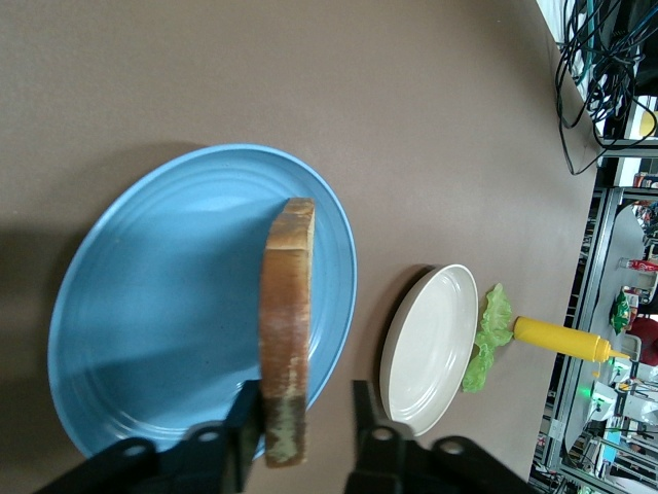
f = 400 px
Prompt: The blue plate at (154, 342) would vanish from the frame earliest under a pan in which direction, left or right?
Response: Right.

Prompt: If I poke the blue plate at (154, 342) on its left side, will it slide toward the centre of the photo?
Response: Yes.

